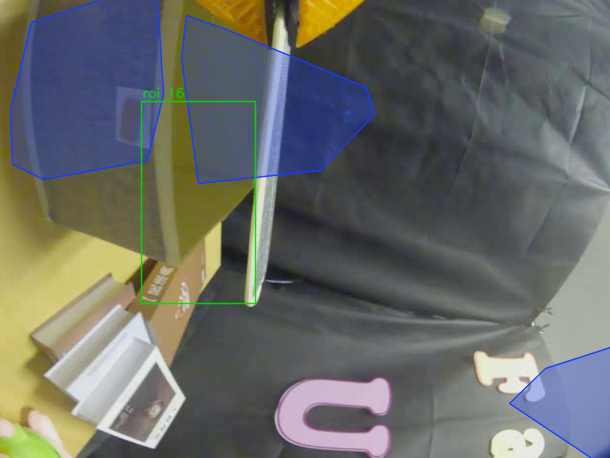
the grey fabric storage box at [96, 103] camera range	16.1 centimeters
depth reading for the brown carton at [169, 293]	46.7 centimeters
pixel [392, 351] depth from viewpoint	99.2 centimeters
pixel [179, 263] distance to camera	23.0 centimeters
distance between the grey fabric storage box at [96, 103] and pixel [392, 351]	109.9 centimeters
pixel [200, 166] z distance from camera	40.2 centimeters
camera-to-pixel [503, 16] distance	55.4 centimeters
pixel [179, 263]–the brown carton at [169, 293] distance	27.9 centimeters
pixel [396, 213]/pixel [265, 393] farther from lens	pixel [396, 213]
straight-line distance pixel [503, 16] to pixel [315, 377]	127.2 centimeters
